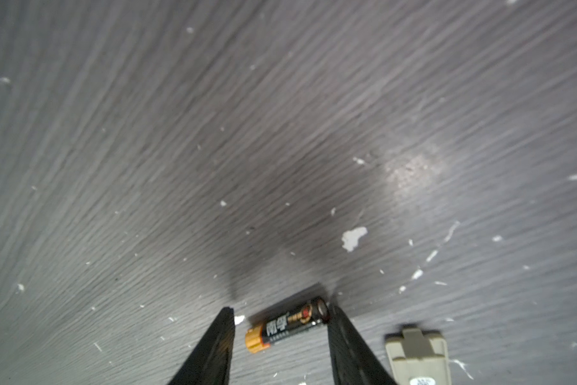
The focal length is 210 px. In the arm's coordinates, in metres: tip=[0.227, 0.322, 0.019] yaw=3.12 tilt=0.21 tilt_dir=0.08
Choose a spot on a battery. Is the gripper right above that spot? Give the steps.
Battery: pixel (312, 314)
Where the gripper would land: (280, 313)
Offset right in the picture ≈ 0.014 m
Offset up in the picture ≈ 0.004 m
Picture right, in the arm's axes = (cos(yaw), sin(yaw)) = (cos(3.12), sin(3.12)) = (-1.000, 0.022)
Picture up, in the arm's axes = (-sin(yaw), cos(yaw)) = (-0.022, -1.000)
Move = offset right · picture right + offset up · picture up = 0.014 · (-1.000, 0.022) + 0.004 · (-0.022, -1.000) = (-0.014, -0.004) m
New position = tip + move = (0.227, 0.322) + (-0.014, -0.004) = (0.213, 0.318) m
Length of the move = √((-0.014)² + (-0.004)²) = 0.015 m
Lined up (within 0.02 m)? 0.015 < 0.02, so yes
